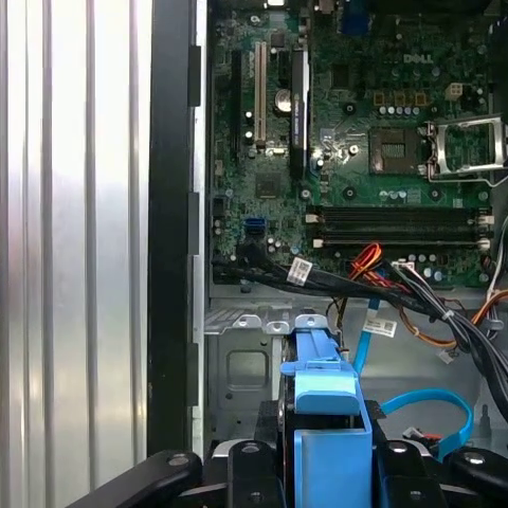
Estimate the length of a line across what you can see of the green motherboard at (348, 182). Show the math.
True size ≈ 20.0 cm
Edges: (347, 262), (352, 36)
Size in the image = √((352 − 347)² + (262 − 36)²) = 226 px
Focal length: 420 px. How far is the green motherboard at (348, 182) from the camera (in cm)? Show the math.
Depth = focal length × true size ÷ size in the image = 420 × 20.0 ÷ 226 = 37.2 cm
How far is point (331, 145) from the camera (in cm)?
36.6
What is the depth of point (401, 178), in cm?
36.6
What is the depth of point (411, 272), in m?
0.33
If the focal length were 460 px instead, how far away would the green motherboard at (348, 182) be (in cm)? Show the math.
Depth = focal length × true size ÷ size in the image = 460 × 20.0 ÷ 226 = 40.7 cm
